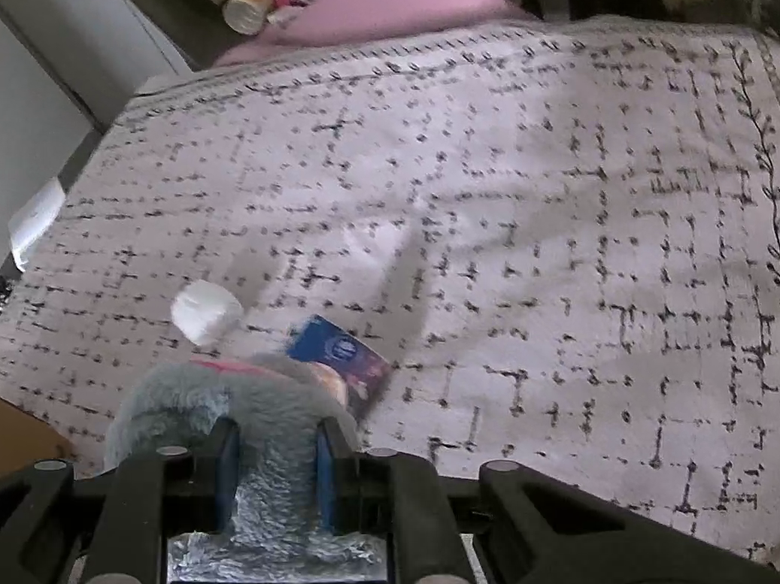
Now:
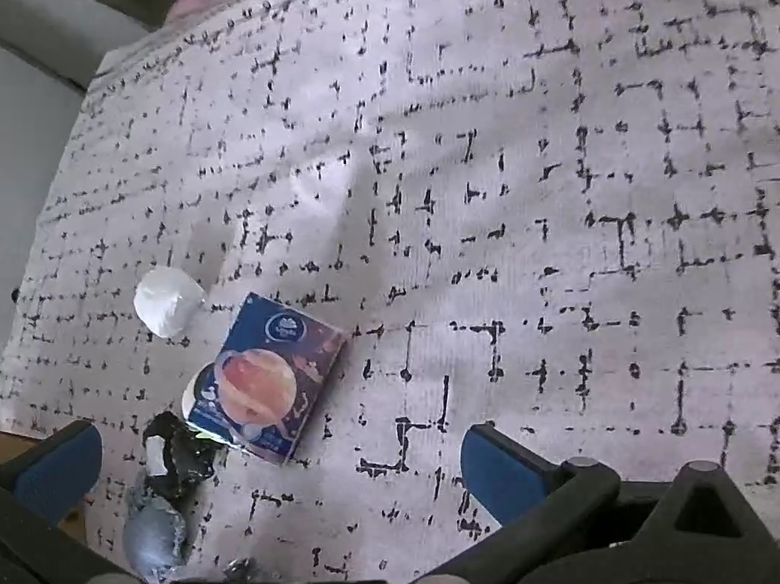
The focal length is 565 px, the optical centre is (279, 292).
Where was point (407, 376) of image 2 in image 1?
[444, 403]
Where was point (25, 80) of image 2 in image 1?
[33, 81]
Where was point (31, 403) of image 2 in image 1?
[21, 385]
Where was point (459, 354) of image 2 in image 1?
[489, 391]
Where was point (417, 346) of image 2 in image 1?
[454, 381]
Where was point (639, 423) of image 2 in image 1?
[627, 455]
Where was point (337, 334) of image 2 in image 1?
[384, 363]
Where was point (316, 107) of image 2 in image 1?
[373, 175]
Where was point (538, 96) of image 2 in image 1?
[570, 206]
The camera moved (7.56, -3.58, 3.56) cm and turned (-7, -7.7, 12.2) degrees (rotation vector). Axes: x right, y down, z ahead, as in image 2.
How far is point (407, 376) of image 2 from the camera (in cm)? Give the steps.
Same point in image 1: (444, 403)
Lens distortion: too large to triangulate
Depth ≈ 24.1 cm
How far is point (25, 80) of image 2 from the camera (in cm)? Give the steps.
Same point in image 1: (33, 81)
Lens distortion: too large to triangulate
Depth ≈ 145.3 cm
